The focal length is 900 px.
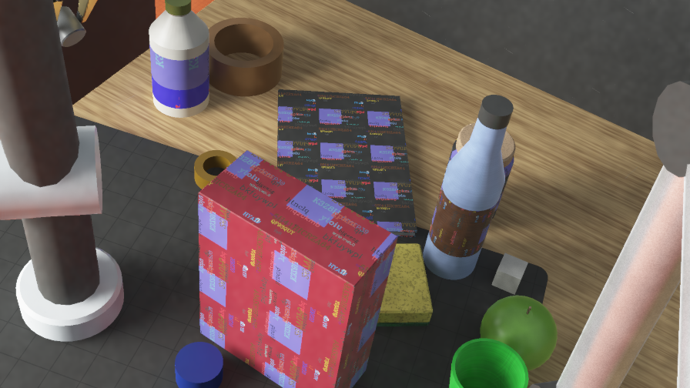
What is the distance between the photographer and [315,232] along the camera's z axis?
734mm

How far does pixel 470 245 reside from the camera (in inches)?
37.17

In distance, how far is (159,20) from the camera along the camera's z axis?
1.043m

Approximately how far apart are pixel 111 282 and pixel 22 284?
84 mm

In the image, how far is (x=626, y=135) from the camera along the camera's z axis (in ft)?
3.893

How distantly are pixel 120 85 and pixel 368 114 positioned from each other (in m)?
0.318

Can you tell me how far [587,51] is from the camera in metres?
1.154

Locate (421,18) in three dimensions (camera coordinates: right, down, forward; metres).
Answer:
(0.108, -0.248, 1.266)

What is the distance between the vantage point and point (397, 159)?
42.90 inches

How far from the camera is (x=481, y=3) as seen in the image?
1197 millimetres

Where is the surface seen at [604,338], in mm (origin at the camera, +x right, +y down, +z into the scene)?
(178, 99, 613)

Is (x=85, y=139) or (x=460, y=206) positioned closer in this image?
(x=85, y=139)

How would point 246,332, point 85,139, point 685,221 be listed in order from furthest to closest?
point 246,332
point 85,139
point 685,221

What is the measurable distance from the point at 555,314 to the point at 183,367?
1.323 ft

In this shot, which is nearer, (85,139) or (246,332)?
(85,139)

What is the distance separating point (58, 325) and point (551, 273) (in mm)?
531

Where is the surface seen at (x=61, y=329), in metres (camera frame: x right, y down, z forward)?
(-0.272, 0.130, 0.859)

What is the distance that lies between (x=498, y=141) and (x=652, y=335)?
299 mm

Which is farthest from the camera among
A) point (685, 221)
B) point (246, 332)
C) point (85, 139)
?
point (246, 332)

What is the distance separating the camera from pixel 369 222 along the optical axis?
2.452 feet

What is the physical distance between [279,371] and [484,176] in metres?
0.274

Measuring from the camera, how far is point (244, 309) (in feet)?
2.698
